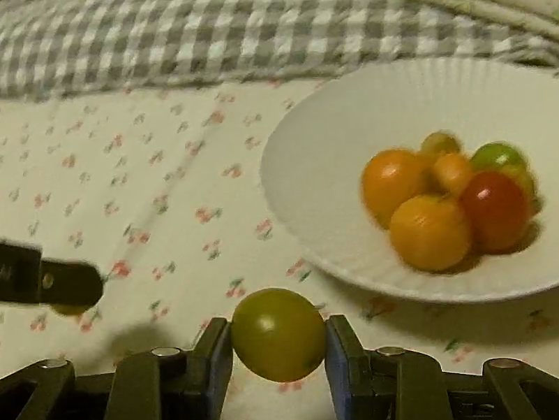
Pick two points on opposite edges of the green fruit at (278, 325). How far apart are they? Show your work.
Physical size ≈ 2.4 cm
Edges: (278, 288), (278, 382)
Size in the image = 382 - 288 = 94 px
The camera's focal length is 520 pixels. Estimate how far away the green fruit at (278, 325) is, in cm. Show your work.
Distance from the camera = focal length × physical size / size in the image = 520 × 2.4 / 94 = 13.3 cm
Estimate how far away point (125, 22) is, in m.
0.50
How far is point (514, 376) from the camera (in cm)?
8.2
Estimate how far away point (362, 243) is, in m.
0.25
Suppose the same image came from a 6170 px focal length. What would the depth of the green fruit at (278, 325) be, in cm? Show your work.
Distance from the camera = focal length × physical size / size in the image = 6170 × 2.4 / 94 = 157.5 cm
